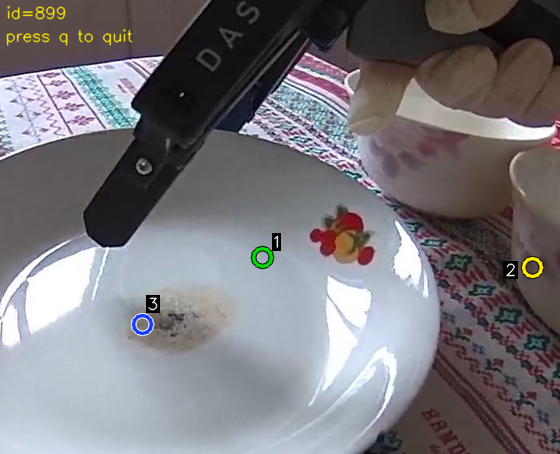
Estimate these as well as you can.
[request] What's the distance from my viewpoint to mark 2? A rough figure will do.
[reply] 22 cm.
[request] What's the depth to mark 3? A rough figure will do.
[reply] 19 cm.
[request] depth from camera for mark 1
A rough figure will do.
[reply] 21 cm.
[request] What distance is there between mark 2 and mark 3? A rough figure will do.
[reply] 15 cm.
